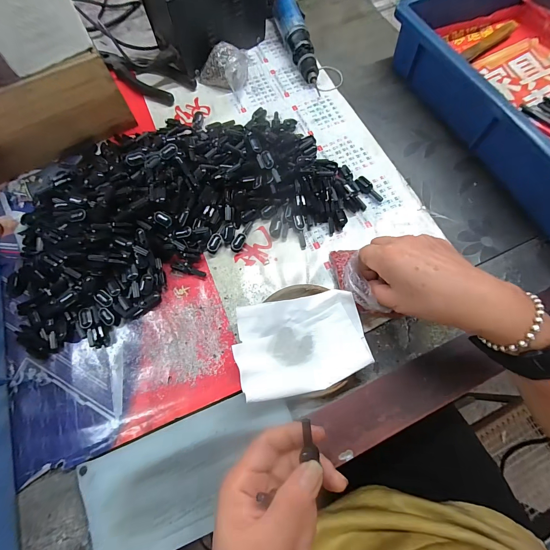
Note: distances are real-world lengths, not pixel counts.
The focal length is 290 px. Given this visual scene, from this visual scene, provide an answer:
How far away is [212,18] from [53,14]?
20.3cm

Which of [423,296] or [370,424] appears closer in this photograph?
[423,296]

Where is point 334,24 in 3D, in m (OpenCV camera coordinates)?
(0.102, -0.425, 0.485)

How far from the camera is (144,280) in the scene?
0.318 metres

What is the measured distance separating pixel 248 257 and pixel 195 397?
0.161m

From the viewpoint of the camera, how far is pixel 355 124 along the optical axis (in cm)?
41.1

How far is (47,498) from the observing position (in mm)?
264

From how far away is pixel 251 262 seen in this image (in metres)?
0.342

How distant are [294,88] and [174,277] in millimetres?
340

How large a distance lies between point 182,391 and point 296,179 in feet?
0.901

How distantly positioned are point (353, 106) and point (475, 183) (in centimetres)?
20.3

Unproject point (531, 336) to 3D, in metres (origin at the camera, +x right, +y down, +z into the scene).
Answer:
(0.183, 0.044, 0.204)

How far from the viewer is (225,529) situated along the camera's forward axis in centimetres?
18.8

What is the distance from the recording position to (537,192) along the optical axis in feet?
1.073

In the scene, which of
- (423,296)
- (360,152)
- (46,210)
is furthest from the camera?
(360,152)

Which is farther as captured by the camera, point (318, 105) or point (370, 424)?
point (318, 105)

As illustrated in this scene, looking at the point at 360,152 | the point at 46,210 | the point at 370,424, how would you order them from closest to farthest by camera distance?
the point at 370,424
the point at 46,210
the point at 360,152

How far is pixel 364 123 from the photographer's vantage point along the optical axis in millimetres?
416

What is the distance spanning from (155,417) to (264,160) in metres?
0.310

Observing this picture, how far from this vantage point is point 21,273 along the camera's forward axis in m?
0.332

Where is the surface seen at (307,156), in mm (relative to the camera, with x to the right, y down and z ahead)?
(41, -151, 363)

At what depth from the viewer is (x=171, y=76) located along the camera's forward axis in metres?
0.447

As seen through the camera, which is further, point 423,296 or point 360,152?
point 360,152
